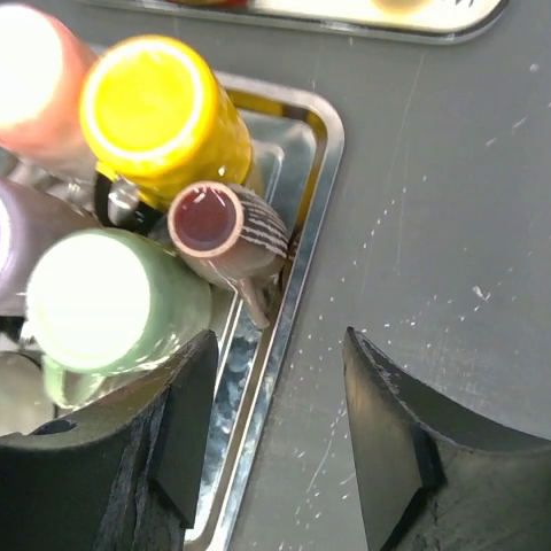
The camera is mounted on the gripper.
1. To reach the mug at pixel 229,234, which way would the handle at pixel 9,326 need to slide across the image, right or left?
Right
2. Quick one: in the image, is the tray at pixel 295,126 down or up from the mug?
Up
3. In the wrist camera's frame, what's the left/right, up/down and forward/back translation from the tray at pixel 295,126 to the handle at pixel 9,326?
Left 8.5 in; down 5.8 in; forward 0.4 in
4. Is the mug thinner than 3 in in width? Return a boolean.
True
